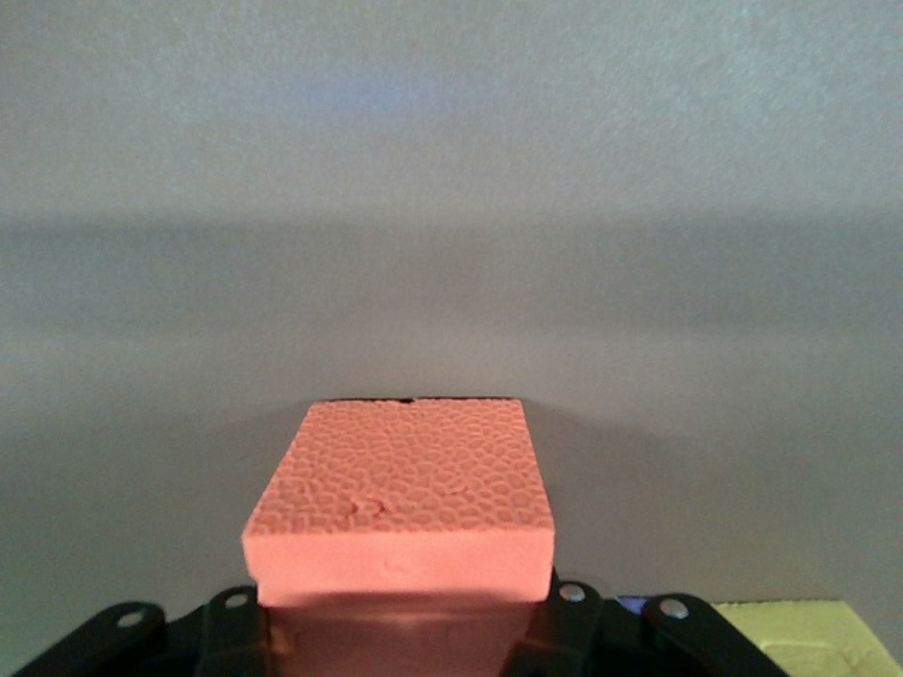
Operator: The pale pink block at x=415, y=499 less wide than 2.7cm?
Robot: No
Operator: For the log: distance between the yellow block at x=820, y=638 and the pale pink block at x=415, y=499?
Robot: Approx. 14.8cm
Operator: Guess how far the yellow block at x=820, y=638 is from the lens.
Robot: Approx. 17.0cm
